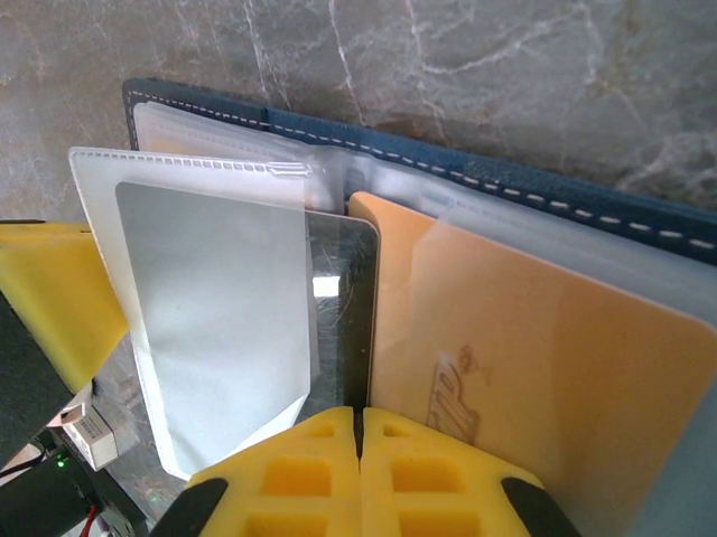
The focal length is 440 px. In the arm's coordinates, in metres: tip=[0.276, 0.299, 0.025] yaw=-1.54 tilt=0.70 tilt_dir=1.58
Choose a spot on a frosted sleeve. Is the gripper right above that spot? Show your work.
Frosted sleeve: pixel (214, 302)
Where the gripper would land: (388, 407)
Error right in the image ≈ -0.030 m
Error up in the image ≈ 0.026 m
Image right, in the arm's axes = (cos(yaw), sin(yaw)) = (cos(-1.54), sin(-1.54)) = (0.031, -1.000)
Image up, in the arm's axes = (-sin(yaw), cos(yaw)) = (1.000, 0.031)
Move = error right × image right + error up × image up = -0.030 × (0.031, -1.000) + 0.026 × (1.000, 0.031) = (0.025, 0.031) m
New position = tip + move = (0.276, 0.299) + (0.025, 0.031) = (0.301, 0.330) m
Length of the move = √(0.025² + 0.031²) = 0.040 m
Lined up (within 0.02 m)? 0.040 ≥ 0.02, so no
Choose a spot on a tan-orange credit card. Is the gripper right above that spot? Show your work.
Tan-orange credit card: pixel (527, 370)
Where the gripper would land: (388, 407)
Error right in the image ≈ 0.031 m
Error up in the image ≈ 0.032 m
Image right, in the arm's axes = (cos(yaw), sin(yaw)) = (cos(-1.54), sin(-1.54)) = (0.031, -1.000)
Image up, in the arm's axes = (-sin(yaw), cos(yaw)) = (1.000, 0.031)
Move = error right × image right + error up × image up = 0.031 × (0.031, -1.000) + 0.032 × (1.000, 0.031) = (0.033, -0.030) m
New position = tip + move = (0.276, 0.299) + (0.033, -0.030) = (0.309, 0.269) m
Length of the move = √(0.033² + (-0.030)²) = 0.045 m
Lined up (within 0.02 m)? 0.045 ≥ 0.02, so no
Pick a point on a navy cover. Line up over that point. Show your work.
Navy cover: pixel (539, 185)
Where the gripper would land: (388, 407)
Error right in the image ≈ 0.026 m
Error up in the image ≈ 0.056 m
Image right, in the arm's axes = (cos(yaw), sin(yaw)) = (cos(-1.54), sin(-1.54)) = (0.031, -1.000)
Image up, in the arm's axes = (-sin(yaw), cos(yaw)) = (1.000, 0.031)
Move = error right × image right + error up × image up = 0.026 × (0.031, -1.000) + 0.056 × (1.000, 0.031) = (0.057, -0.024) m
New position = tip + move = (0.276, 0.299) + (0.057, -0.024) = (0.333, 0.275) m
Length of the move = √(0.057² + (-0.024)²) = 0.062 m
Lined up already (within 0.02 m)? 0.062 ≥ 0.02, so no
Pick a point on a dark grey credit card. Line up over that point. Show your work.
Dark grey credit card: pixel (341, 302)
Where the gripper would land: (388, 407)
Error right in the image ≈ -0.002 m
Error up in the image ≈ 0.032 m
Image right, in the arm's axes = (cos(yaw), sin(yaw)) = (cos(-1.54), sin(-1.54)) = (0.031, -1.000)
Image up, in the arm's axes = (-sin(yaw), cos(yaw)) = (1.000, 0.031)
Move = error right × image right + error up × image up = -0.002 × (0.031, -1.000) + 0.032 × (1.000, 0.031) = (0.032, 0.003) m
New position = tip + move = (0.276, 0.299) + (0.032, 0.003) = (0.308, 0.302) m
Length of the move = √(0.032² + 0.003²) = 0.032 m
Lined up already (within 0.02 m)? 0.032 ≥ 0.02, so no
